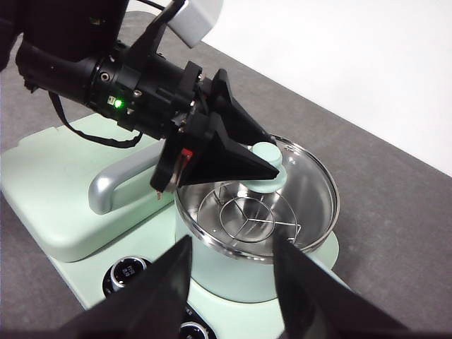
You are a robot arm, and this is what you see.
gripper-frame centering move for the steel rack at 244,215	1cm right, then 11cm down
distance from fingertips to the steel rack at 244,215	25cm
